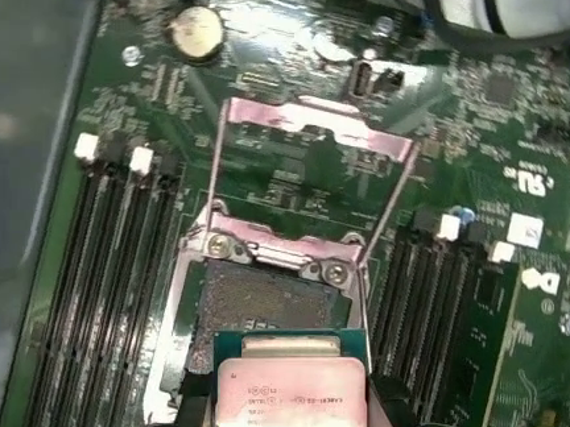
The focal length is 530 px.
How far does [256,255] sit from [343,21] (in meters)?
0.100

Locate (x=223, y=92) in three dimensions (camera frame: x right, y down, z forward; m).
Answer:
(-0.025, -0.048, 0.206)

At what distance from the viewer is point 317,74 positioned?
0.209 meters

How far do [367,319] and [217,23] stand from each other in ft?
0.426

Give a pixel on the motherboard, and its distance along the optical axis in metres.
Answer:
[527,135], 0.214 metres

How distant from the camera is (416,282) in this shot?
207 mm

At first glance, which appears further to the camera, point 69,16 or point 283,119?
point 283,119

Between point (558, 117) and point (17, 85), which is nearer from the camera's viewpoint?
point (17, 85)

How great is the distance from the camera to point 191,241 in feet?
0.667

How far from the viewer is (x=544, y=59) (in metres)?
0.214

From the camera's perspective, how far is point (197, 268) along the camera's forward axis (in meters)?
0.204

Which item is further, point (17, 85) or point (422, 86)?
point (422, 86)

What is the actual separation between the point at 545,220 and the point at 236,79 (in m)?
0.137

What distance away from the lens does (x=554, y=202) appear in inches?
8.47

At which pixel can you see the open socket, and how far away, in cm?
(271, 294), 20.4 cm

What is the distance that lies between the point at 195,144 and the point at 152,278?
0.182ft

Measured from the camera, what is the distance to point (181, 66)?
0.672 feet

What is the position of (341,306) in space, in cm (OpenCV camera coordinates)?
(2.2, 3.6, 20.7)

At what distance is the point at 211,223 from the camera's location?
0.204m
